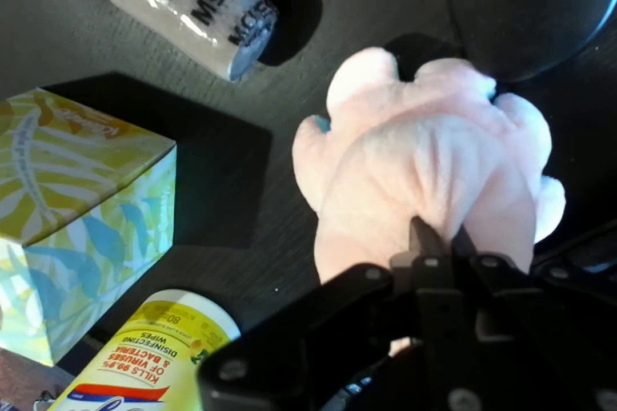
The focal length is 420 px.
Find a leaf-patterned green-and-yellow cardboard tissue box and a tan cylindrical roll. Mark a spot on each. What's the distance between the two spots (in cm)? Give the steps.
Leaf-patterned green-and-yellow cardboard tissue box: at (85, 167), depth ≈ 26.0 cm
Tan cylindrical roll: at (217, 29), depth ≈ 21.0 cm
Difference in the image plane ≈ 11.8 cm
Depth difference = 26.0 - 21.0 = 5.0 cm
Straight-line distance = sqrt(difference in the image plane^2 + depth difference^2) = sqrt(11.8^2 + 5.0^2) = 12.8 cm
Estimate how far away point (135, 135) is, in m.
0.30
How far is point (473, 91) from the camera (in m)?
0.20
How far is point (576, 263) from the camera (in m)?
0.26
